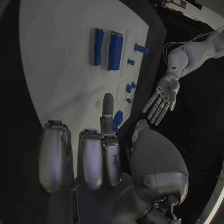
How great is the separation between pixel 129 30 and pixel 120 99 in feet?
0.635

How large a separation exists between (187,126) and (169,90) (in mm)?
610

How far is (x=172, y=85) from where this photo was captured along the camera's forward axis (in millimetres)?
291

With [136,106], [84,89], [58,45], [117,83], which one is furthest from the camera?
[136,106]

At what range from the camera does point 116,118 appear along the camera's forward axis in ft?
1.124

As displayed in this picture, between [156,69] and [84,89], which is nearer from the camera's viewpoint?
[84,89]

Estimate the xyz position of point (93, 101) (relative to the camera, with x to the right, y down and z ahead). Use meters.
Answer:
(-0.045, -0.021, 0.213)

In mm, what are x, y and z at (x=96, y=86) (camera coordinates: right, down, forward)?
(-36, -48, 205)

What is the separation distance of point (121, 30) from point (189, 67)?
35.4 centimetres

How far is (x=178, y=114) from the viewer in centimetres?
66.2

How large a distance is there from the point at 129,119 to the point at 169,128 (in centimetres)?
50.6

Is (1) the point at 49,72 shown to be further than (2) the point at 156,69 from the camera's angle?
No

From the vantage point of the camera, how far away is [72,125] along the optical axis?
0.183m

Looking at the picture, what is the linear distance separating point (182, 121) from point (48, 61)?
0.936 m

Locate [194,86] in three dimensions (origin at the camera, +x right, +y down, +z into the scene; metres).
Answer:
(0.676, -0.193, 0.516)

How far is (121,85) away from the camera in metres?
0.291

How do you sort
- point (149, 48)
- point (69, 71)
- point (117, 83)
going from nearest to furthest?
point (69, 71), point (117, 83), point (149, 48)

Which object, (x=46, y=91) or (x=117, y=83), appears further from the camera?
(x=117, y=83)

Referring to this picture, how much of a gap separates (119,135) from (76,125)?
34.3 cm

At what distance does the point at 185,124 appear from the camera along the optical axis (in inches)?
25.13

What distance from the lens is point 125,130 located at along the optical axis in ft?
1.796

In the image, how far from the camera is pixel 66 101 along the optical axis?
154 millimetres

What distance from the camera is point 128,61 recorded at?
0.257m
